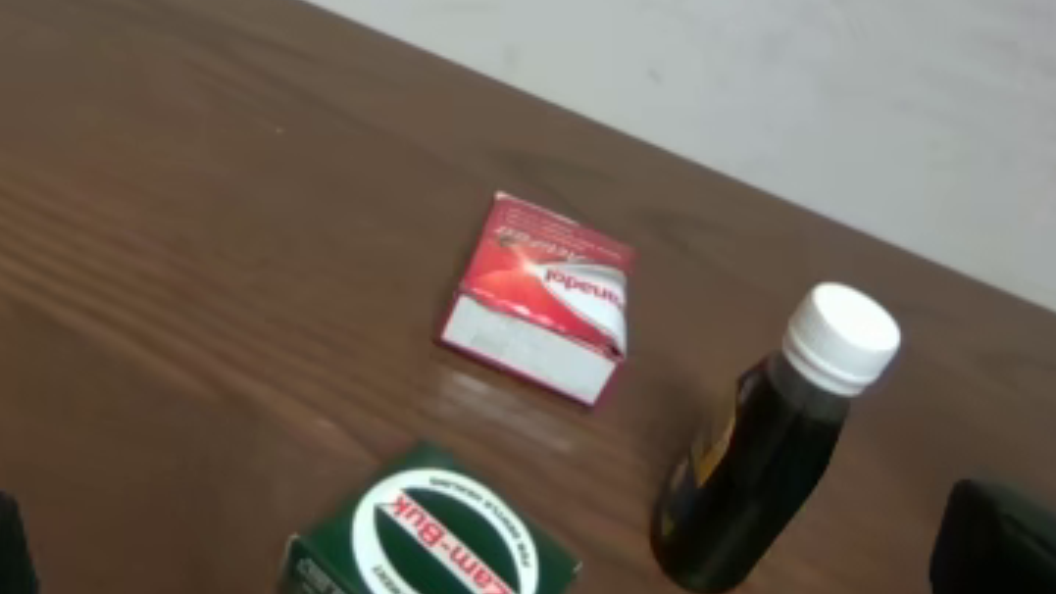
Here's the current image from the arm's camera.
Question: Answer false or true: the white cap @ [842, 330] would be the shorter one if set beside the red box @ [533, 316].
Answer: true

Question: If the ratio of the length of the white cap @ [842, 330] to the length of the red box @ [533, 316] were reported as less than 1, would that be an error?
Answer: no

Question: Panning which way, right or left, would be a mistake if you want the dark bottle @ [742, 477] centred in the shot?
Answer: left

